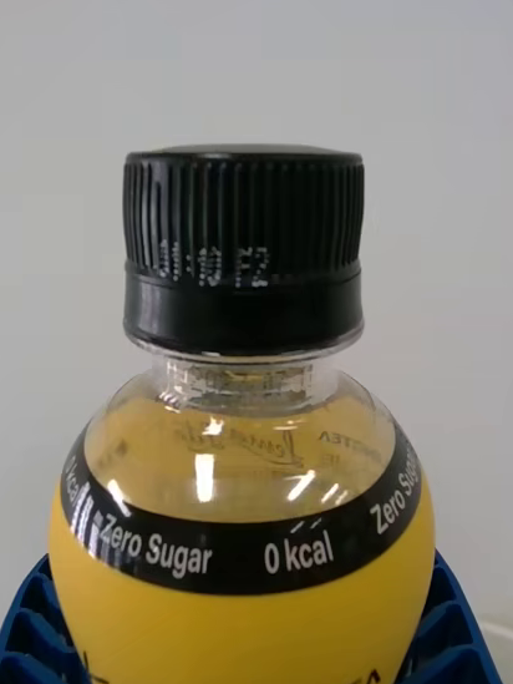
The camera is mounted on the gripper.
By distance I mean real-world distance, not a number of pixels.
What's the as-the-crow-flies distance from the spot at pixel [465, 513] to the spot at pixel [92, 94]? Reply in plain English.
approx 35.3 centimeters
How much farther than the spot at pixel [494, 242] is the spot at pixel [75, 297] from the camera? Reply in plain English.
Approximately 4.3 centimeters.
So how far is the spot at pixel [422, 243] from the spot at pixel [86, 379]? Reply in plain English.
roughly 23.4 centimeters
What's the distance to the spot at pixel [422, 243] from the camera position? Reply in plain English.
About 29.0 centimeters from the camera.
